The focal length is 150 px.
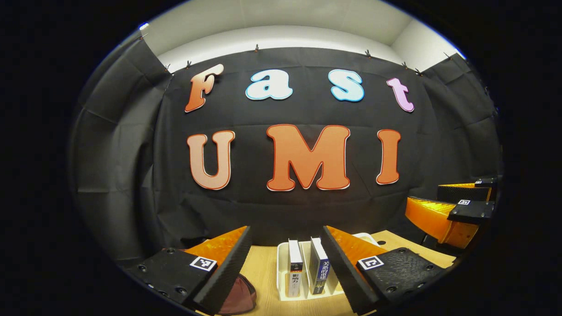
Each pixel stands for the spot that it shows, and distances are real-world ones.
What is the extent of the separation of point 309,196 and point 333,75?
0.69 m

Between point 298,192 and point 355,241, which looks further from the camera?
point 298,192

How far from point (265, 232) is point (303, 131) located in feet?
1.91

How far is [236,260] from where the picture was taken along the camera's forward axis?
0.267ft

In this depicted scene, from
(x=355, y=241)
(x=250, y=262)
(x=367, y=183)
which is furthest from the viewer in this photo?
(x=367, y=183)

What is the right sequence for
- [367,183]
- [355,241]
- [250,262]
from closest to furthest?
1. [355,241]
2. [250,262]
3. [367,183]

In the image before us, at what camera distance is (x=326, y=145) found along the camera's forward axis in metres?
0.60

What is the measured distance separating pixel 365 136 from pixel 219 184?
0.73 metres

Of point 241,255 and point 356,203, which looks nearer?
point 241,255

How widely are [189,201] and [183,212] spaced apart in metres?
0.11

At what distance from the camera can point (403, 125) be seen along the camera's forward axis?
0.58 meters

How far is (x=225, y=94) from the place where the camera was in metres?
0.62

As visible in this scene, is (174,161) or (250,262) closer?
(250,262)

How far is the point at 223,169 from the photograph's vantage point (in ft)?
2.03

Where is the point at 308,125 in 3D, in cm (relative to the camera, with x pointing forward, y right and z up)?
(60.4, 11.6, 16.0)

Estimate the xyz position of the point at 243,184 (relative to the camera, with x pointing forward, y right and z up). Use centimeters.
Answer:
(62.4, -16.7, -13.5)

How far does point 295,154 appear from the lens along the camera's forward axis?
60.5 cm

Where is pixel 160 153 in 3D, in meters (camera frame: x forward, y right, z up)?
(0.609, -0.671, 0.027)

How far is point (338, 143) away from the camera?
0.60m

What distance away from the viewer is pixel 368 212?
2.061 ft

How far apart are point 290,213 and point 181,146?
671 mm

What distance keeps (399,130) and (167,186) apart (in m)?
1.33

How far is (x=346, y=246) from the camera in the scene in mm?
85
